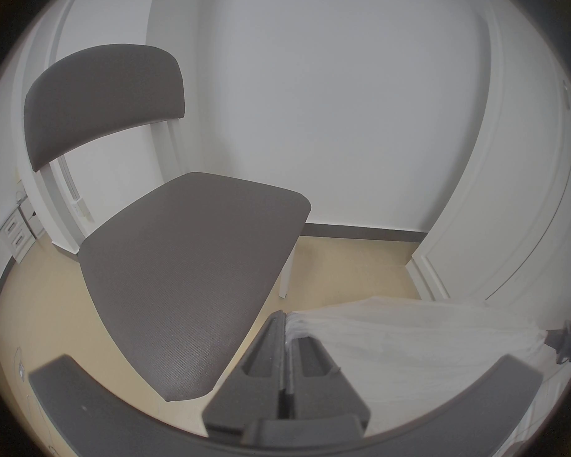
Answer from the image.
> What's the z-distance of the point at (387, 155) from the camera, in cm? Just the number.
59.9
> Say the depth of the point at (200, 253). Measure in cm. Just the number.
19.5
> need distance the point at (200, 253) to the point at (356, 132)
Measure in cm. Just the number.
67.2
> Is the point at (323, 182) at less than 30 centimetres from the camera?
No
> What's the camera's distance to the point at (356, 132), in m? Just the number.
0.552
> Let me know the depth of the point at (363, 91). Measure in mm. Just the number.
448
